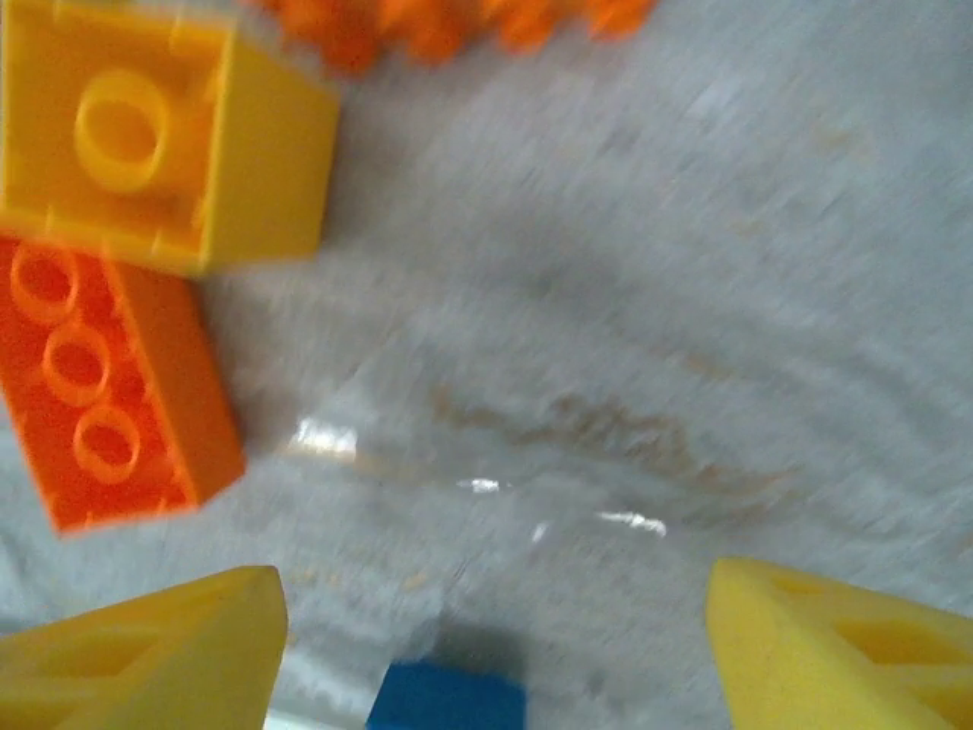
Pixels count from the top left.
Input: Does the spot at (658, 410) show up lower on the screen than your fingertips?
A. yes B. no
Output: B.
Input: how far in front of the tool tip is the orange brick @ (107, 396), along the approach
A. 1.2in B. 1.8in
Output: A.
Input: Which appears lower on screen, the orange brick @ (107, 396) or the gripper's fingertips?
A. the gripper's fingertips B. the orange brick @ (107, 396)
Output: A.
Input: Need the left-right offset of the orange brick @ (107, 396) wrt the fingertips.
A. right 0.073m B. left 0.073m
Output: B.
